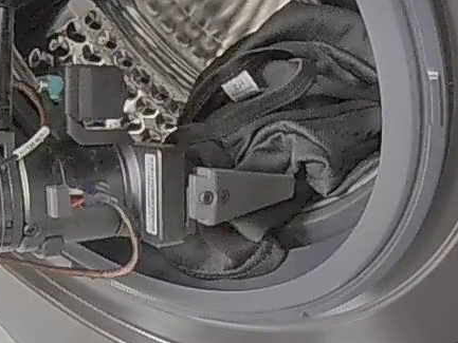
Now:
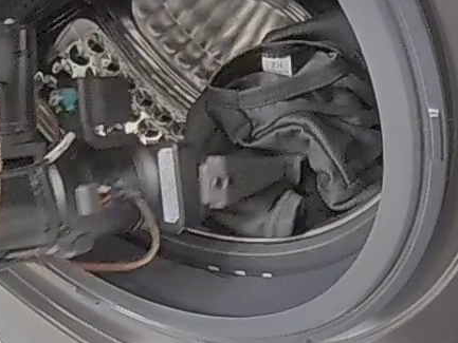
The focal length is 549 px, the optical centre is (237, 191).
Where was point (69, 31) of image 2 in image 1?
[66, 8]
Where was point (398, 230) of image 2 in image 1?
[396, 198]
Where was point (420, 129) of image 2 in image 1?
[419, 93]
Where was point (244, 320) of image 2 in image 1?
[241, 294]
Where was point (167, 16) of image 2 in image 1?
out of view
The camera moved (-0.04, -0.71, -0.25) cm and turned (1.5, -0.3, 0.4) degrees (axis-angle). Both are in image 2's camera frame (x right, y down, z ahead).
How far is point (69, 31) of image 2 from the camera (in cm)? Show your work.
Same point in image 1: (66, 8)
Lens distortion: too large to triangulate
Estimated depth ≈ 56.9 cm
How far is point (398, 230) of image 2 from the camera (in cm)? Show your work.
Same point in image 1: (396, 198)
Lens distortion: small
Without the rotation = (396, 198) rotated by (-1.5, 0.3, -0.4) degrees = (399, 211)
Shift in y = 211 - 230 = -19 px
Pixels from centre = 211 - 191 = 20 px
Depth = (focal length * move down - pixels from centre * move ahead) / shift = (549 * (-0.71) - 20 * (-0.25)) / (-19) = (-389.79 - (-5)) / (-19) = -384.79 / (-19) = 20.3 cm
